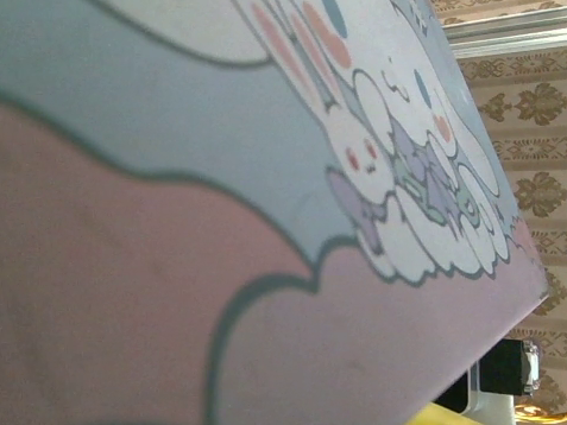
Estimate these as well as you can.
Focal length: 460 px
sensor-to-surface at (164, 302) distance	5 cm
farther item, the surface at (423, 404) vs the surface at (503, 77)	The surface at (503, 77)
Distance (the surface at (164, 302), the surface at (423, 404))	5 cm
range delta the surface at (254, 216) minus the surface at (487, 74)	-68 cm
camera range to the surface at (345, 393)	6 cm
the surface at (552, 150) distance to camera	67 cm
